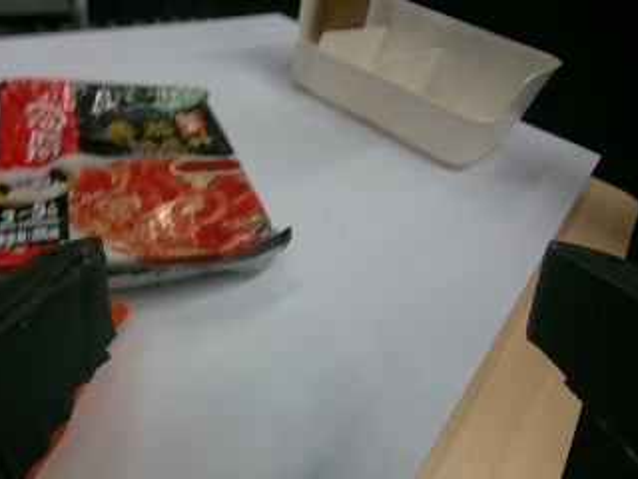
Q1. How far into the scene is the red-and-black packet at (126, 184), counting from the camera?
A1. Approx. 220 mm

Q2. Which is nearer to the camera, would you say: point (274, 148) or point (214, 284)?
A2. Point (214, 284)

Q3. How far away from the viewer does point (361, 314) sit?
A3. Approx. 244 mm

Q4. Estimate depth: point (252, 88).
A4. Approx. 443 mm

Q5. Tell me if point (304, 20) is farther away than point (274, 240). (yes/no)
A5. Yes

